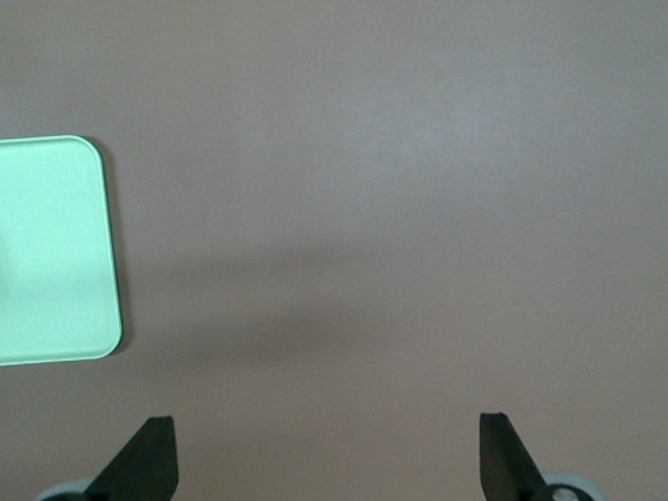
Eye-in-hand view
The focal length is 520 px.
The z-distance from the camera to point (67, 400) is 0.657m.
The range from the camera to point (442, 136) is 0.594m.
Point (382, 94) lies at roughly 0.591m from the camera.
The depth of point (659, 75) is 0.572m.
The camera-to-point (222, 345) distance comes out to 0.639m.
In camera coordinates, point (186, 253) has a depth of 0.626m.
